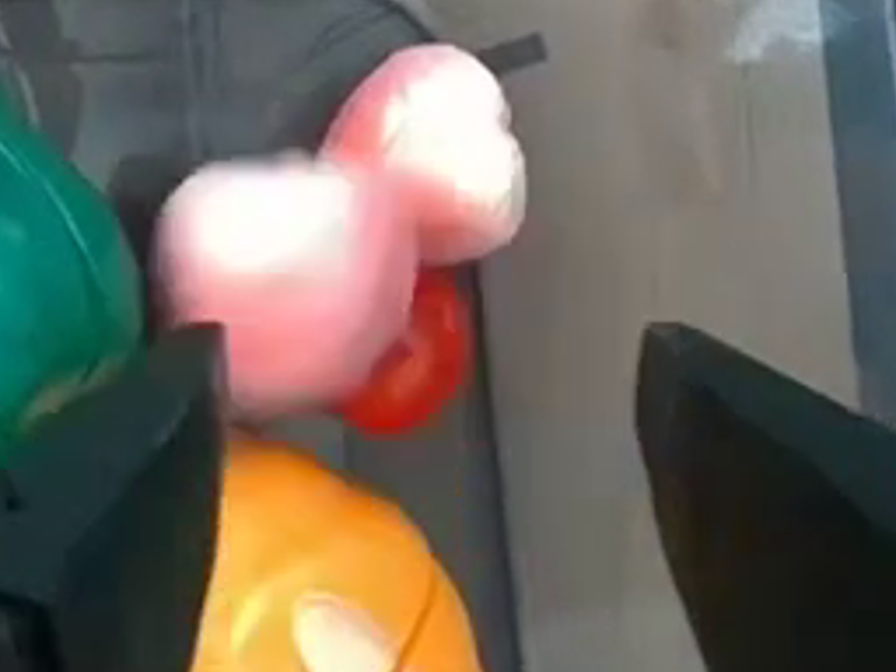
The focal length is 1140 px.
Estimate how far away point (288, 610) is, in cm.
14.3
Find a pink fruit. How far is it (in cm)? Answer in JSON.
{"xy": [285, 232], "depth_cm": 14.6}
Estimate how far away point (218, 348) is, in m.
0.101
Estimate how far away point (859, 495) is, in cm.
7.1
